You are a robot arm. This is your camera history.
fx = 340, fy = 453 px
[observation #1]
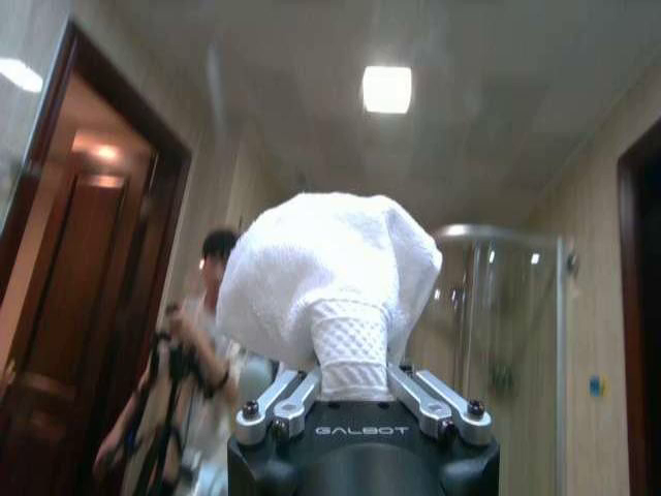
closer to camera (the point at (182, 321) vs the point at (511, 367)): the point at (182, 321)
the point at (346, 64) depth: 1.57 metres
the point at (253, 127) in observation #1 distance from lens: 2.08 metres
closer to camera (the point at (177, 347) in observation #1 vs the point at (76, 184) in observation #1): the point at (177, 347) in observation #1
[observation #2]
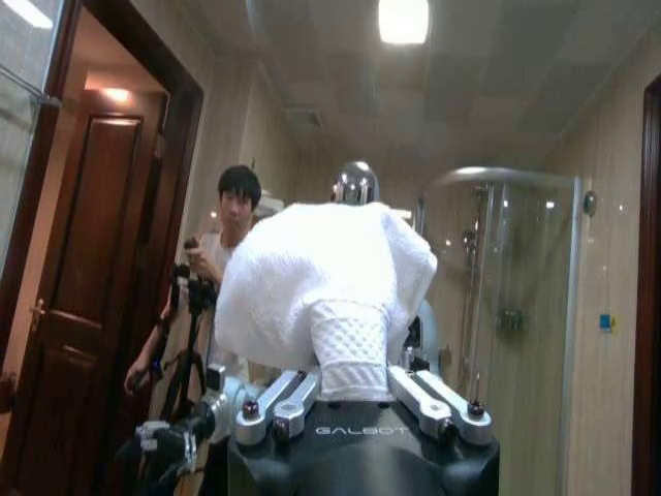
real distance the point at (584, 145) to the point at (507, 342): 1.05 metres
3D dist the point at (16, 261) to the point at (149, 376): 0.56 metres
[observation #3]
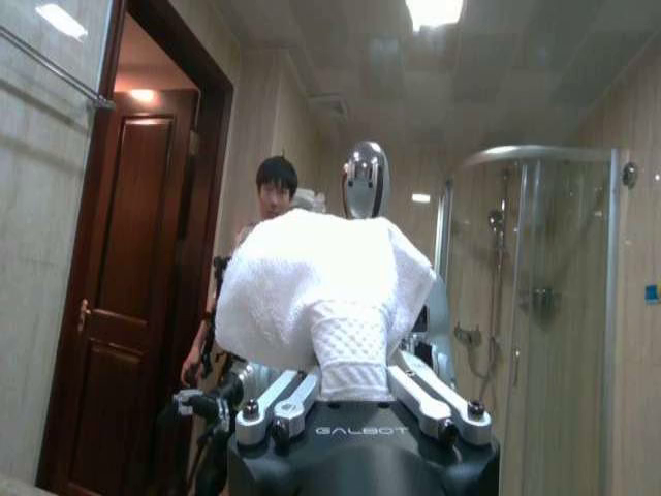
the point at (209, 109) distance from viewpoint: 1.92 metres
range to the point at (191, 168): 1.90 metres
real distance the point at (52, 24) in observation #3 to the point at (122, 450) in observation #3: 1.52 metres
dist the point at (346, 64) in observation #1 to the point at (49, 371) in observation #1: 1.91 metres
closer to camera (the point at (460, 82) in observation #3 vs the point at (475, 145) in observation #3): the point at (460, 82) in observation #3
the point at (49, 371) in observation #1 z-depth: 1.71 metres
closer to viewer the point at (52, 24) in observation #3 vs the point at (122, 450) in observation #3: the point at (52, 24) in observation #3
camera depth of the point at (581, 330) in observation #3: 1.95 metres
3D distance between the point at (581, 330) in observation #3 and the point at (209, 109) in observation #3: 2.36 metres
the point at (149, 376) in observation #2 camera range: 1.44 metres
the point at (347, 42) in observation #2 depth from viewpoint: 1.78 metres
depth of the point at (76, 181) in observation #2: 1.92 metres
